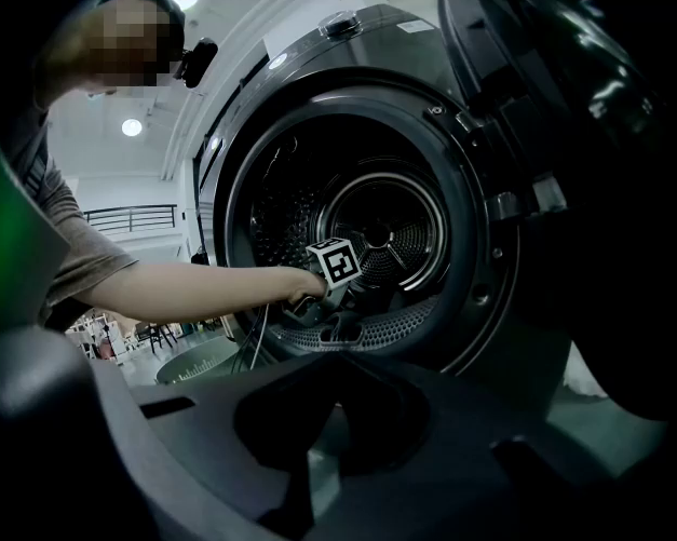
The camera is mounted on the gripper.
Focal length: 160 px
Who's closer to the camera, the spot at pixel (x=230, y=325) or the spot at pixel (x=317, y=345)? spot at pixel (x=317, y=345)
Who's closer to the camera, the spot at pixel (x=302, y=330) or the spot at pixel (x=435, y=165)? spot at pixel (x=435, y=165)
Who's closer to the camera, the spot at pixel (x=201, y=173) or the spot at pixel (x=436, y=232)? spot at pixel (x=201, y=173)
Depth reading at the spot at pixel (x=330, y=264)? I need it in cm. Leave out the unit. 26.3
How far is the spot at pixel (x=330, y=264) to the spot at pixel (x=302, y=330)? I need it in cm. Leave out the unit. 13.1
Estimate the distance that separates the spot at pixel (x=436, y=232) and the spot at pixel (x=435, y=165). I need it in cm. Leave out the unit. 46.3
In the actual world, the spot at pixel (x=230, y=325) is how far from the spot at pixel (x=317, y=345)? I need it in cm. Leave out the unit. 25.5
